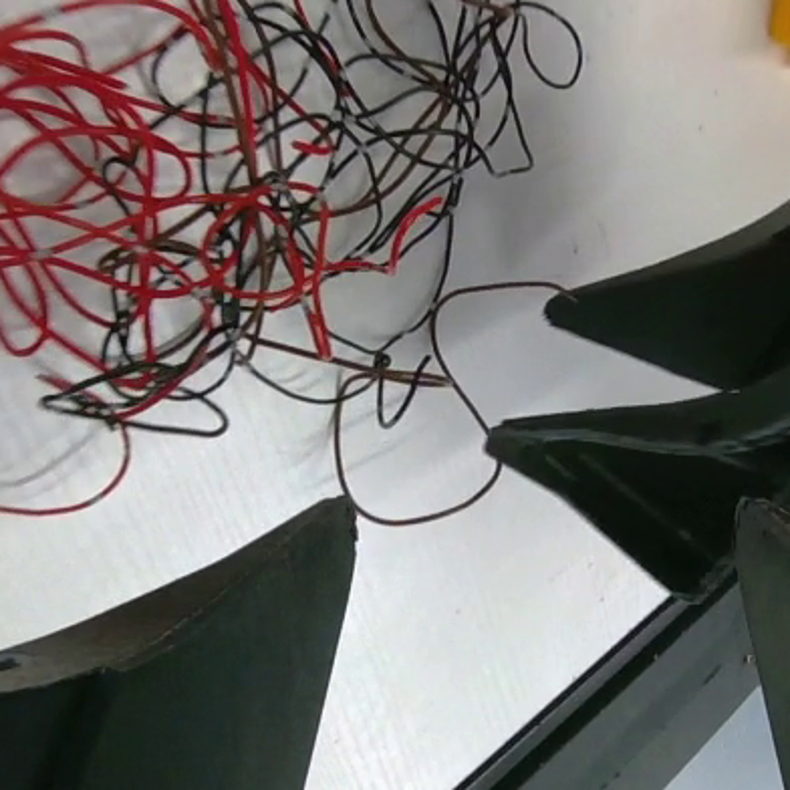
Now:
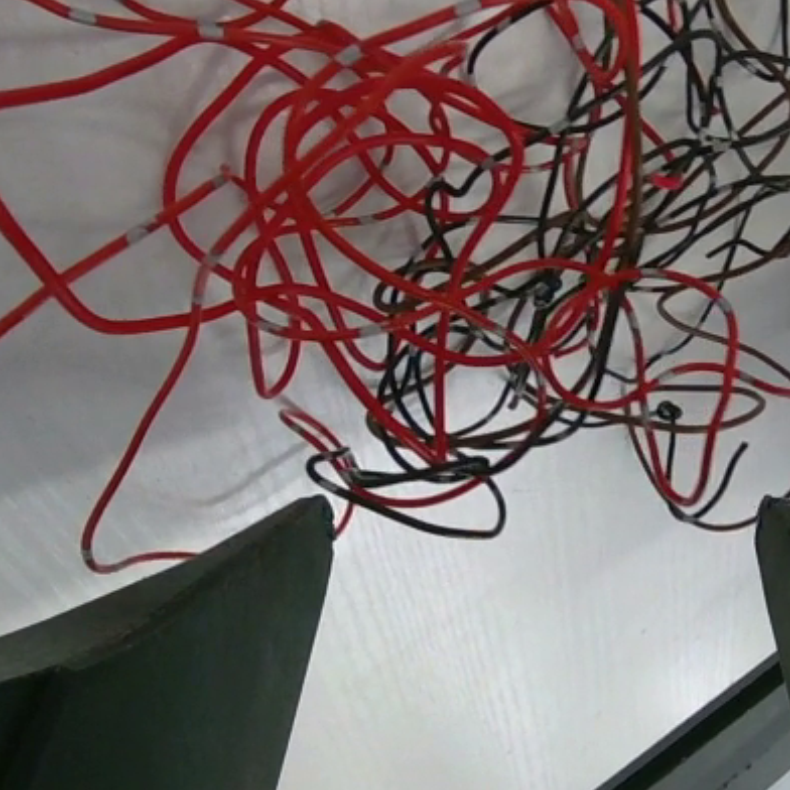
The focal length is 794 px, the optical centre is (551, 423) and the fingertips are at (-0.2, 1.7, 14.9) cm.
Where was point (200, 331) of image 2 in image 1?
out of view
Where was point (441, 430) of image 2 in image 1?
[150, 355]
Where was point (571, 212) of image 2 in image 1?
[251, 185]
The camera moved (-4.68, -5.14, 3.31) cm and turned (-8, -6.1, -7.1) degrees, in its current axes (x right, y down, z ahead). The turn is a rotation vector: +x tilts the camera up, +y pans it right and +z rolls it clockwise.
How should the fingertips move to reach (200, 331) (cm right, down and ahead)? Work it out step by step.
Match in image 1: out of view, so can't triangulate
Depth ≈ 14.4 cm
Right of the camera = (x - centre x) · depth / focal length = (200 - 551) · 14.4 / 794 = -6.4 cm
Down from the camera = (y - centre y) · depth / focal length = (331 - 423) · 14.4 / 794 = -1.7 cm
Offset = (right, down, depth) - fingertips = (-6.4, -1.7, 14.4) - (-0.2, 1.7, 14.9) = (-6.2, -3.4, -0.5) cm
Between the fingers? no
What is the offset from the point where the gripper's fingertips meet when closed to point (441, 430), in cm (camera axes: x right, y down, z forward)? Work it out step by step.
Match in image 1: (150, 355)
Lens distortion: small
With the camera's turn undone = (150, 355) rotated by (8, 6.1, 7.1) degrees = (260, 204)
Disparity in y = 204 - 430 = -226 px
Pixels from centre = 204 - 423 = -219 px
Depth = (focal length · move down - pixels from centre · move ahead) / disparity = (794 · (-5.14) - (-219) · 3.31) / (-226) = (-4081.16 - (-724.89)) / (-226) = -3356.27 / (-226) = 14.9 cm
Right of the camera = (x - centre x) · depth / focal length = (441 - 551) · 14.9 / 794 = -2.1 cm
Down from the camera = (y - centre y) · depth / focal length = (430 - 423) · 14.9 / 794 = 0.1 cm
Offset = (right, down, depth) - fingertips = (-2.1, 0.1, 14.9) - (-0.2, 1.7, 14.9) = (-1.9, -1.6, 0.0) cm
Between the fingers? maybe
